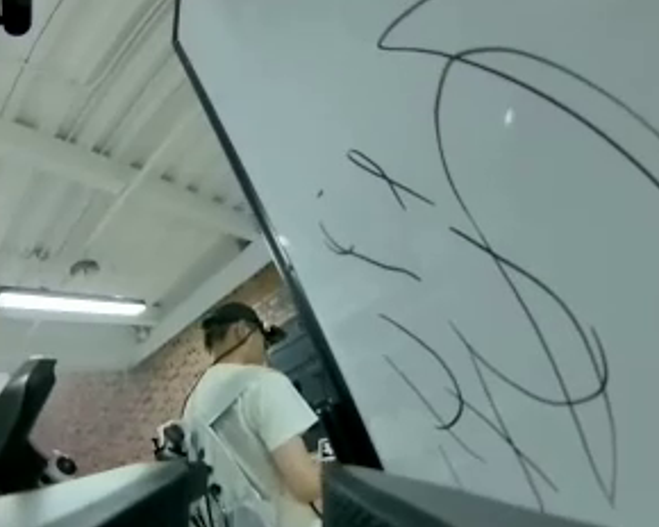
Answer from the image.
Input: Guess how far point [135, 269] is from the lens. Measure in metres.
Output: Approx. 2.775 m.
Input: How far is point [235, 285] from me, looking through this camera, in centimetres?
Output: Approx. 307.6 cm.
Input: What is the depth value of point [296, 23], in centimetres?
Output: Approx. 20.3 cm.
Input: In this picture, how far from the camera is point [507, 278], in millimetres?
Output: Approx. 130 mm.
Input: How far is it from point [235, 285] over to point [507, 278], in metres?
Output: Approx. 3.098 m.
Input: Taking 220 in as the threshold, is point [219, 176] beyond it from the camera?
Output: Nope.
